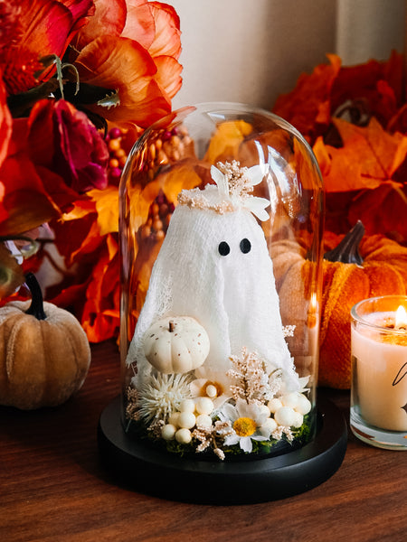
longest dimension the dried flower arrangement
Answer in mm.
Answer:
103
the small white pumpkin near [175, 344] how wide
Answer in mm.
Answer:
36
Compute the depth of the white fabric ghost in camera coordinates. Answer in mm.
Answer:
581
